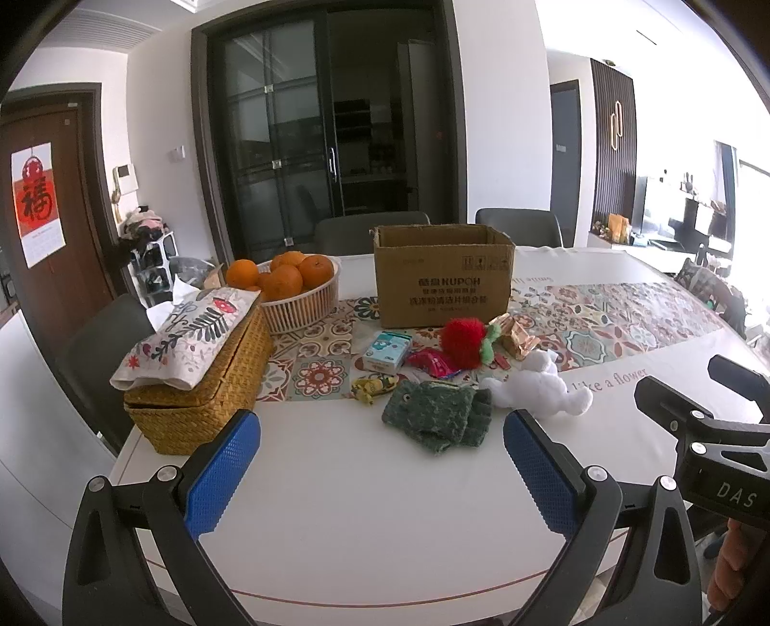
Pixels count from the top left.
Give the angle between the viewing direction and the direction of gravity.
60 deg.
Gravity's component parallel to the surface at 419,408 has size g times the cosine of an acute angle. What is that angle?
65 deg.
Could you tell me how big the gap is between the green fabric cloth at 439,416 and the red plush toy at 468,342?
0.06 metres.
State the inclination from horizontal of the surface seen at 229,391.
87 deg.
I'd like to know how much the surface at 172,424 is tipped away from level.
86 deg.
